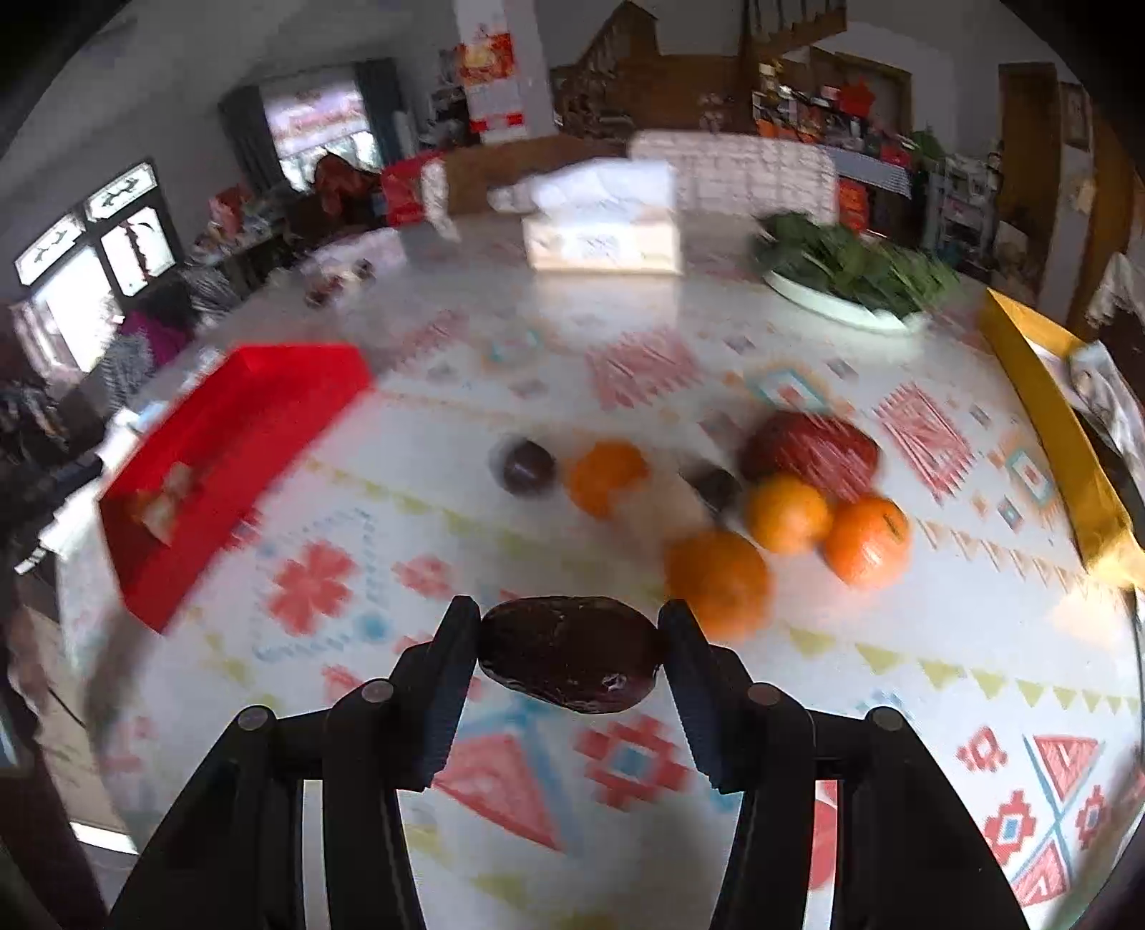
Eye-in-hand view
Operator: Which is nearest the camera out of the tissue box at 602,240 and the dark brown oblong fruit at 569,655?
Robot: the dark brown oblong fruit
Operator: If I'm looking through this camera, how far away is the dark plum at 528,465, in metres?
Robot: 0.187m
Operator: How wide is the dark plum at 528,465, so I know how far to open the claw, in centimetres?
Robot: 2.3cm
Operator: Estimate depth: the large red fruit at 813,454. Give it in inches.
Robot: 5.0in
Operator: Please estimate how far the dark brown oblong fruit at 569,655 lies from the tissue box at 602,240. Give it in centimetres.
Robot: 36.2cm
